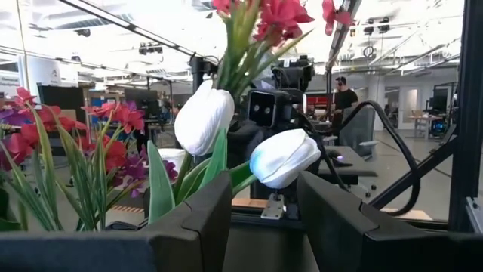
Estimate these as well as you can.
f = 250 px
is the white tulip seen at 287,152 left of the jaws
Reply YES or NO.
Answer: NO
How far must you still advance to be level with the white tulip seen at 287,152? Answer in a sentence.
Answer: Ignoring sideways offset, the white tulip seen at 287,152 is ahead of the fingertips along the tool axis by 4.5 cm.
